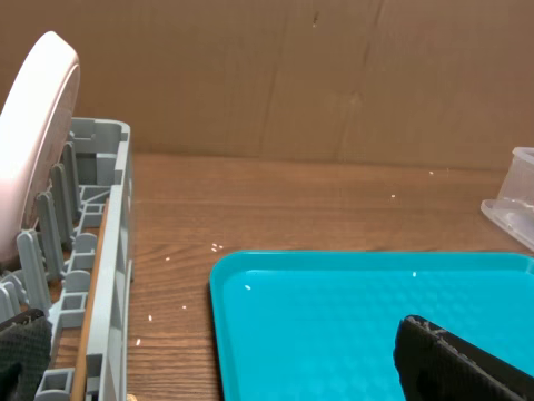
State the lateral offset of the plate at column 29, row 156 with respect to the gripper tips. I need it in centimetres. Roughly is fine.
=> left 12 centimetres
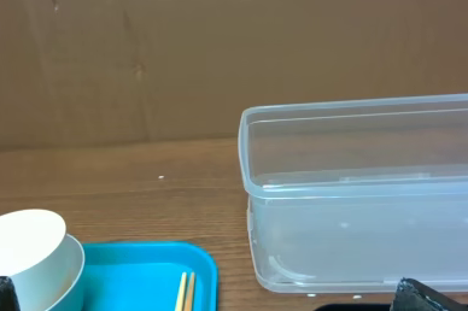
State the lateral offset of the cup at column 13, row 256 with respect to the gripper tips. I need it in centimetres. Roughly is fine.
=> left 14 centimetres
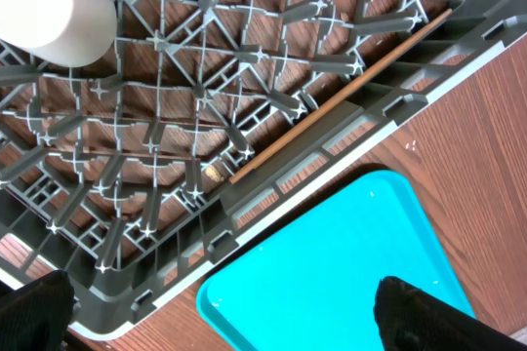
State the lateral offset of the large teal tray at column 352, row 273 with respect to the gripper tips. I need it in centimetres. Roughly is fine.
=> right 17 centimetres
